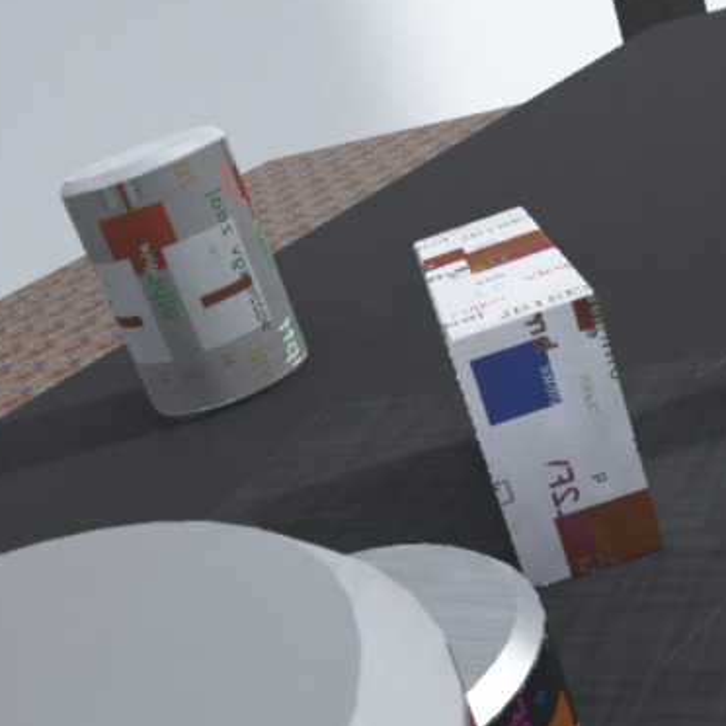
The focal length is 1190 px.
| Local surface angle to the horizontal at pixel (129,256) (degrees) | 90 |
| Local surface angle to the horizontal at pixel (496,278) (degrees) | 0 |
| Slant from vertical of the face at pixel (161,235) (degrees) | 0 |
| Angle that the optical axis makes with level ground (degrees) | 17 |
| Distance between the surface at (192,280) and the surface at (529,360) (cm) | 25.0 |
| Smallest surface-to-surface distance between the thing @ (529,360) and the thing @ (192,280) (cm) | 15.0 |
